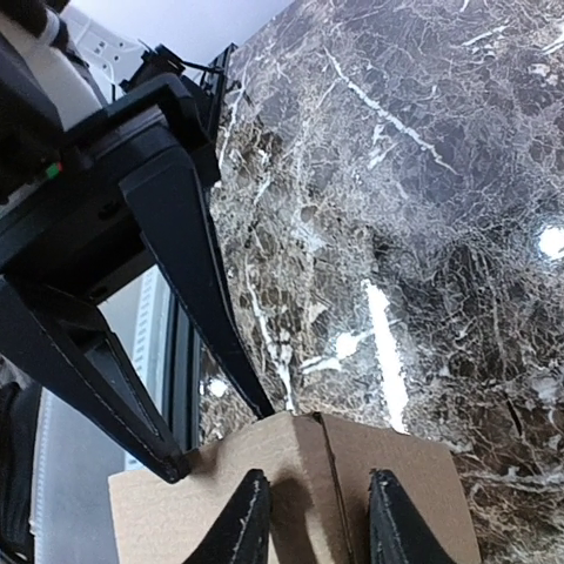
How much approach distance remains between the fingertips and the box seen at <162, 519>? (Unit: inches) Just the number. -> 0.2
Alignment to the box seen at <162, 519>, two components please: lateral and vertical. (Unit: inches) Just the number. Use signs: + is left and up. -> [2.1, -1.4]
